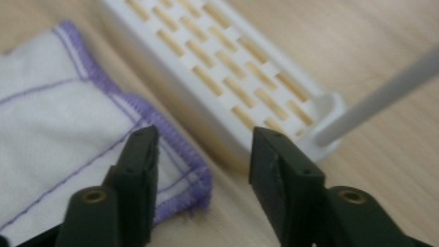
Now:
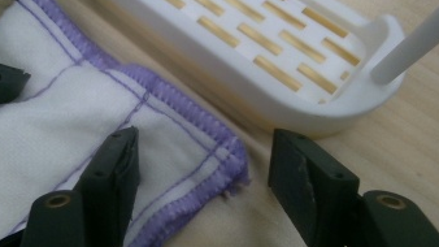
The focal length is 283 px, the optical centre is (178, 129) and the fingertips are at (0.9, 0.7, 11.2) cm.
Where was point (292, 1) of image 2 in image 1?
[269, 66]
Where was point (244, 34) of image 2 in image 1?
[228, 86]
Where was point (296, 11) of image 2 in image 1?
[271, 74]
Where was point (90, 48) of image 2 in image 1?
[97, 74]
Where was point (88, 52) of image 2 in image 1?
[95, 76]
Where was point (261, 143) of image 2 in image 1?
[228, 176]
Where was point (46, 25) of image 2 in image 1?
[68, 48]
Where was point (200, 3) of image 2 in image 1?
[197, 55]
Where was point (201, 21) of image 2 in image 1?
[195, 70]
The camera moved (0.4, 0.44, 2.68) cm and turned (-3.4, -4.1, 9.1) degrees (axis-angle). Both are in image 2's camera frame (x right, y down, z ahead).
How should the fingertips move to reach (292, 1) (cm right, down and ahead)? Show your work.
In image 1: (269, 66)
Lens distortion: small
With the camera's turn undone = (269, 66) rotated by (3.4, 4.1, -9.1) degrees = (281, 30)
Shift in y = 30 − 1 = 29 px
Pixels from centre = 30 − 129 = -99 px
Depth = (focal length × move down − pixels from centre × move ahead) / shift = (283 × 0.44 − (-99) × 2.68) / 29 = (124.52 − (-265.32)) / 29 = 389.84 / 29 = 13.4 cm
Right of the camera = (x − centre x) × depth / focal length = (292 − 178) × 13.4 / 283 = 5.4 cm
Down from the camera = (y − centre y) × depth / focal length = (1 − 129) × 13.4 / 283 = -6.1 cm
From the fingertips = (right, down, depth) − fingertips = (5.4, -6.1, 13.4) − (0.9, 0.7, 11.2) = (4.5, -6.8, 2.2) cm
Between the fingers? no
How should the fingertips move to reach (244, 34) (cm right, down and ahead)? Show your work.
In image 1: (228, 86)
Lens distortion: small
With the camera's turn undone = (228, 86) rotated by (3.4, 4.1, -9.1) degrees = (241, 59)
Shift in y = 59 − 34 = 25 px
Pixels from centre = 59 − 129 = -70 px
Depth = (focal length × move down − pixels from centre × move ahead) / shift = (283 × 0.44 − (-70) × 2.68) / 25 = (124.52 − (-187.6)) / 25 = 312.12 / 25 = 12.5 cm
Right of the camera = (x − centre x) × depth / focal length = (244 − 178) × 12.5 / 283 = 2.9 cm
Down from the camera = (y − centre y) × depth / focal length = (34 − 129) × 12.5 / 283 = -4.2 cm
From the fingertips = (right, down, depth) − fingertips = (2.9, -4.2, 12.5) − (0.9, 0.7, 11.2) = (2.0, -4.9, 1.3) cm
Between the fingers? no
